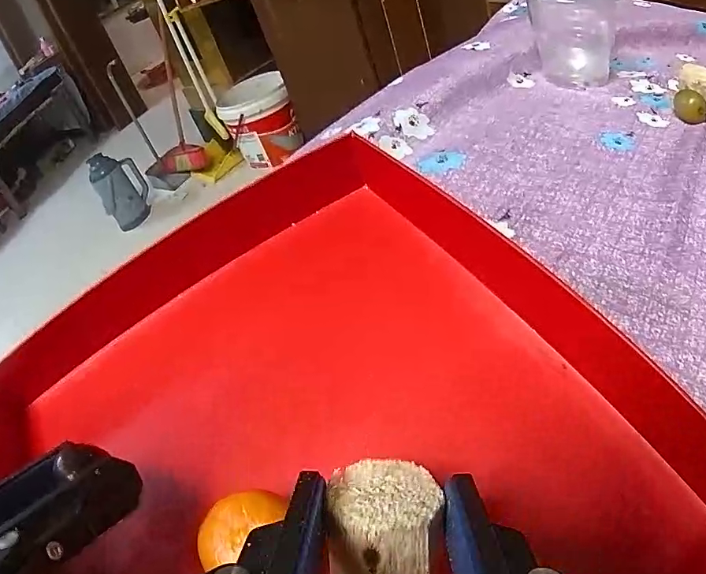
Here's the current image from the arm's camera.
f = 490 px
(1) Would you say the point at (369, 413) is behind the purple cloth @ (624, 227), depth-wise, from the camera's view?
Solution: nope
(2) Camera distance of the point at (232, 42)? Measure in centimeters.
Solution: 183.0 centimeters
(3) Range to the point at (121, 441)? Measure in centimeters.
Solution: 18.5 centimeters
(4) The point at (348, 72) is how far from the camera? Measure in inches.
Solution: 56.1 inches
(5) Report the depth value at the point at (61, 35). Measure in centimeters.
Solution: 263.7 centimeters
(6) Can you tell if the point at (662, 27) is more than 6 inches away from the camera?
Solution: yep
